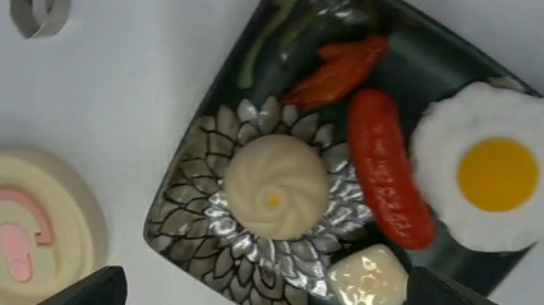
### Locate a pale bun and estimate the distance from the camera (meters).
276,186, 0.26 m

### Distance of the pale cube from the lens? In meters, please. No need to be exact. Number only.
0.28

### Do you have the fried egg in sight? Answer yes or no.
yes

